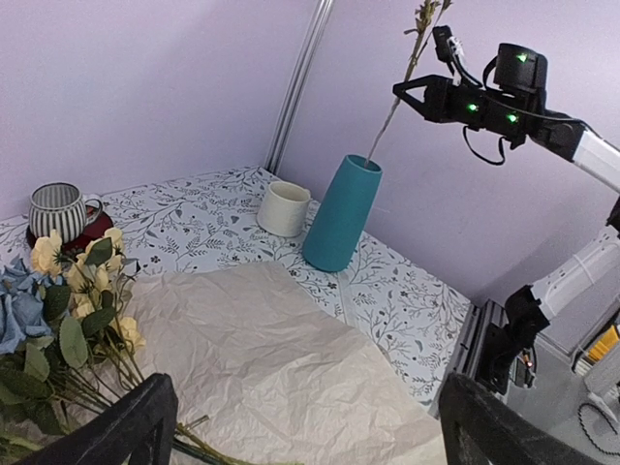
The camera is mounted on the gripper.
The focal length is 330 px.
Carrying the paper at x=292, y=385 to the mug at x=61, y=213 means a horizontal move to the left in the frame.
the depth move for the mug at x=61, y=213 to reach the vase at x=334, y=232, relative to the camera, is farther
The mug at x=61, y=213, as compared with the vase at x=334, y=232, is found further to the left in the image.
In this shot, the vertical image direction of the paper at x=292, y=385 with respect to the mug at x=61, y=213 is down.
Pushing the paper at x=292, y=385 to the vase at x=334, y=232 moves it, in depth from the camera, farther
